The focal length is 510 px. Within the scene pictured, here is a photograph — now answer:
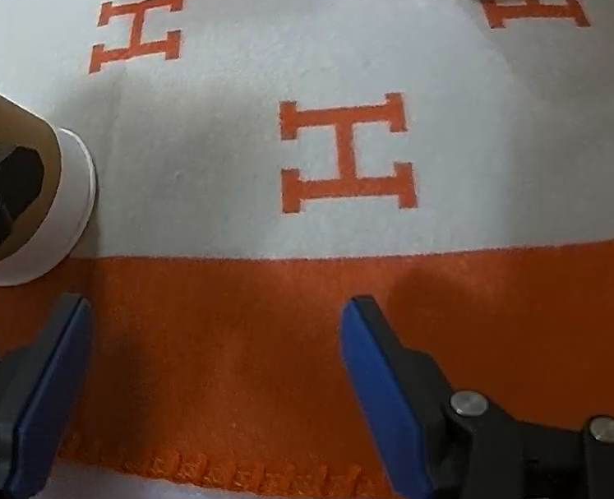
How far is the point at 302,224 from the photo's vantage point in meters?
0.166

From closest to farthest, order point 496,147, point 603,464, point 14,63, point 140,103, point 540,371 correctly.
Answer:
point 603,464
point 540,371
point 496,147
point 140,103
point 14,63

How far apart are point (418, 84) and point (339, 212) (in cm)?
5.6

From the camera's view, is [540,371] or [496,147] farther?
[496,147]

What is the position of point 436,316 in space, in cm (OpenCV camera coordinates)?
(4.0, 2.1, 15.1)

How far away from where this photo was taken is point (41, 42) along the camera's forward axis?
210mm

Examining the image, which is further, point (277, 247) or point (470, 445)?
point (277, 247)

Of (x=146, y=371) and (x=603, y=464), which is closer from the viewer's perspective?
(x=603, y=464)

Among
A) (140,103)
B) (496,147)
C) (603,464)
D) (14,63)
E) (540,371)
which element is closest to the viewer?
(603,464)

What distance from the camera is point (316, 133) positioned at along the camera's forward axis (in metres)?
0.173

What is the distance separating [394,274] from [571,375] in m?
0.067

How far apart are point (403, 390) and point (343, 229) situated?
84 mm

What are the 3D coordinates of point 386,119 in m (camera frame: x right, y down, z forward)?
(0.029, -0.044, 0.171)

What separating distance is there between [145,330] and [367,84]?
0.384 ft

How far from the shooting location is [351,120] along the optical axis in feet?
0.566

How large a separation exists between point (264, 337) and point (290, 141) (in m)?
0.068

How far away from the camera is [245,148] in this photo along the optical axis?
0.578 feet

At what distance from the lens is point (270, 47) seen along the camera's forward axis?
0.186 meters

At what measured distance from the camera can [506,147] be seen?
161mm

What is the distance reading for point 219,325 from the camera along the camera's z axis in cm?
16.1

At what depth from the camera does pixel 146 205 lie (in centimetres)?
17.6

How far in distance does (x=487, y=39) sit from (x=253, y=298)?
128 mm

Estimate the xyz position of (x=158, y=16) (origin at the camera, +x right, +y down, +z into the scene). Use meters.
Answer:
(-0.065, -0.104, 0.201)
